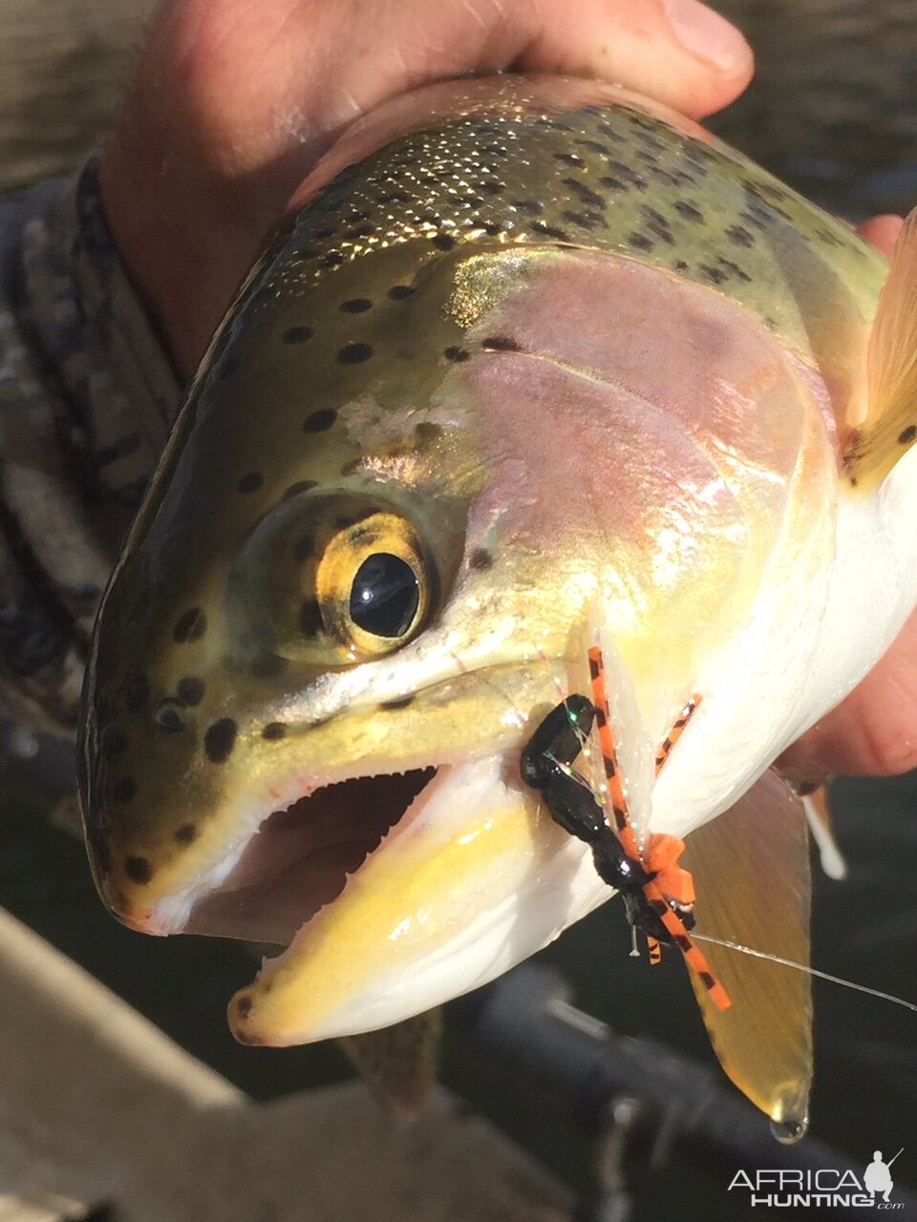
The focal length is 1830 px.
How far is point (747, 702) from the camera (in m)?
0.264
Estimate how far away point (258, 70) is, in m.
0.344
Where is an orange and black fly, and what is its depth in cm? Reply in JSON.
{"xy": [618, 843], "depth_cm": 24.0}
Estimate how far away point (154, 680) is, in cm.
23.7
